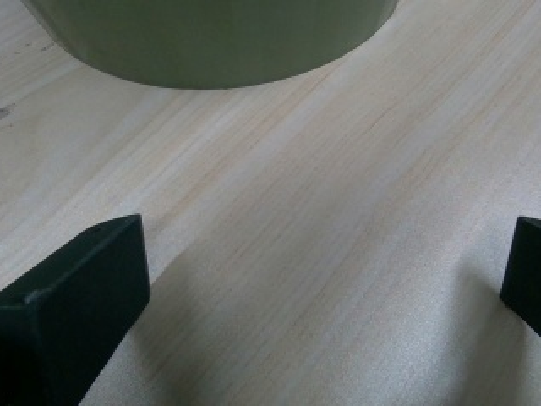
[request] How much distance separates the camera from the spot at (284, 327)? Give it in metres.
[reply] 0.092
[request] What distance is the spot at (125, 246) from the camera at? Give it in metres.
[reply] 0.077
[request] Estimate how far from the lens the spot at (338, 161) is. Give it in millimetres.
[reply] 114
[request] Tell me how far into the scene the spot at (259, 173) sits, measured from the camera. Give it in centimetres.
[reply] 11.3
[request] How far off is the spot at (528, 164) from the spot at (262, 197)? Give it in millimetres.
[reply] 84
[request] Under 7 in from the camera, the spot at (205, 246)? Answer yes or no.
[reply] Yes
